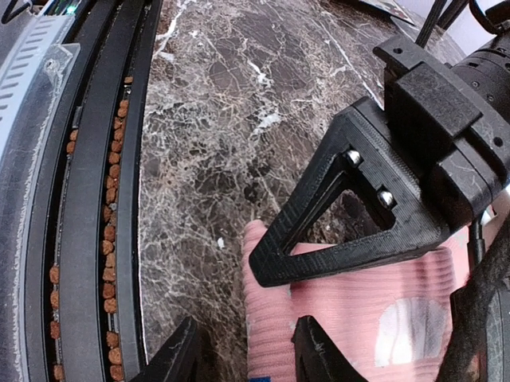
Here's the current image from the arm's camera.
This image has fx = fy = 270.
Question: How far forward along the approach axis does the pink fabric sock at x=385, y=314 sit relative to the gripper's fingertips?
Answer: 2.6 cm

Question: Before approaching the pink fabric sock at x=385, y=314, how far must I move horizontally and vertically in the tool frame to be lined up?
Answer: right 7.7 cm and down 3.2 cm

